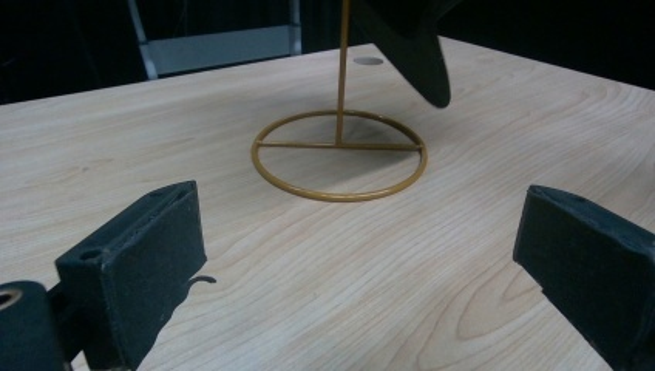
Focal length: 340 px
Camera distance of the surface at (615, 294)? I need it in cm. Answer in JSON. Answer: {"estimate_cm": 6.4}
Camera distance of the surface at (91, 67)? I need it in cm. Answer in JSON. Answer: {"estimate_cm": 135.8}
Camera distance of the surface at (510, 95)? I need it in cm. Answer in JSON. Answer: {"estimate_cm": 43.5}
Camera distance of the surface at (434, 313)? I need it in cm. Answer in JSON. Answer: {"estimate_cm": 17.7}
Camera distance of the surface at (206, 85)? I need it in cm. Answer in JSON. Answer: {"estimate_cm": 44.8}
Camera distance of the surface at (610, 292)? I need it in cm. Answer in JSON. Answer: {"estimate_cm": 6.5}
